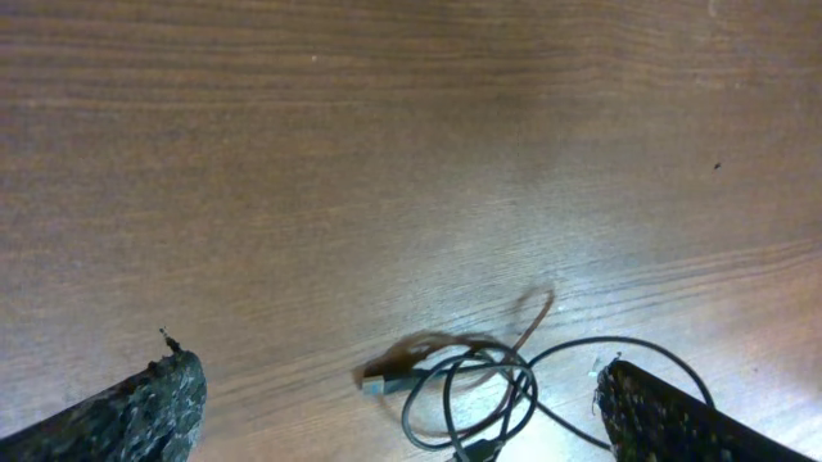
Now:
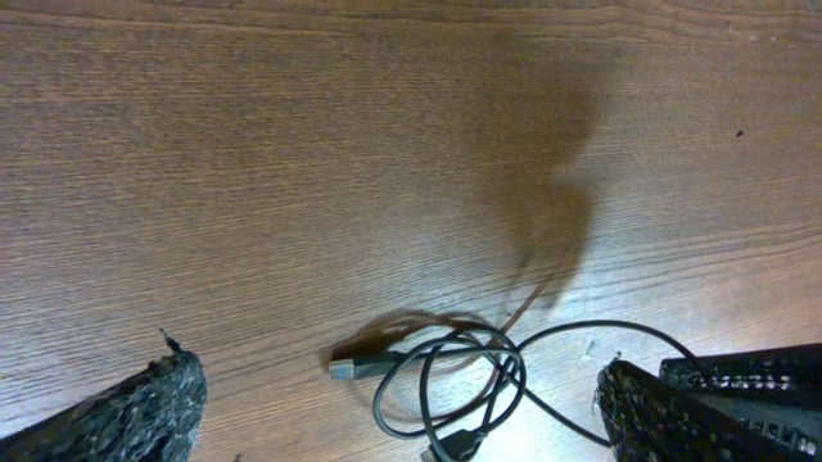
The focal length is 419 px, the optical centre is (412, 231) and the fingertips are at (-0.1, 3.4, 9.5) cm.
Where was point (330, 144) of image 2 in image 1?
[363, 190]
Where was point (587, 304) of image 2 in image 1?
[590, 324]
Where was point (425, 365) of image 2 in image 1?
[447, 380]
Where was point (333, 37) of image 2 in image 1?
[363, 106]
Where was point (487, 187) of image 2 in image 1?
[494, 222]
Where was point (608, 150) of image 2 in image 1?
[599, 186]
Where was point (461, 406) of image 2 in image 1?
[480, 420]
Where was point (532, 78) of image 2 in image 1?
[530, 129]
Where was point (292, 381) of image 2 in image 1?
[330, 397]
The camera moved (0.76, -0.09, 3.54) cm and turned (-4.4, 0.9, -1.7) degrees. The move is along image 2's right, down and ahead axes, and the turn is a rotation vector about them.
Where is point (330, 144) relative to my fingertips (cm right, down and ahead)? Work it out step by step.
Same point in image 1: (363, 190)
Lens distortion: small
Corrected for the turn = (363, 190) rotated by (4.4, -0.9, 1.7) degrees = (357, 156)
Shift in x = 357 - 330 = 27 px
Pixels from centre = 357 - 412 = -55 px
Depth = (focal length * move right - pixels from centre * move ahead) / shift = (419 * 0.76 - (-55) * 3.54) / 27 = (318.44 - (-194.7)) / 27 = 513.14 / 27 = 19.0 cm
Right of the camera = (x - centre x) * depth / focal length = (330 - 412) * 19.0 / 419 = -3.7 cm
Down from the camera = (y - centre y) * depth / focal length = (144 - 231) * 19.0 / 419 = -3.9 cm
Offset = (right, down, depth) - fingertips = (-3.7, -3.9, 19.0) - (-0.1, 3.4, 9.5) = (-3.6, -7.3, 9.5) cm
Would the fingertips close on that exact spot? no
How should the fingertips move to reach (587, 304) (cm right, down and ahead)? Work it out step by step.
Same point in image 1: (590, 324)
Lens distortion: small
Corrected for the turn = (590, 324) rotated by (4.4, -0.9, 1.7) degrees = (578, 295)
Shift in x = 578 - 587 = -9 px, too small to triangulate
Depth by eye ~ 28.7 cm
Right of the camera = (x - centre x) * depth / focal length = (587 - 412) * 28.7 / 419 = 12.0 cm
Down from the camera = (y - centre y) * depth / focal length = (304 - 231) * 28.7 / 419 = 5.0 cm
Offset = (right, down, depth) - fingertips = (12.0, 5.0, 28.7) - (-0.1, 3.4, 9.5) = (12.1, 1.6, 19.2) cm
Would the fingertips close on that exact spot? no
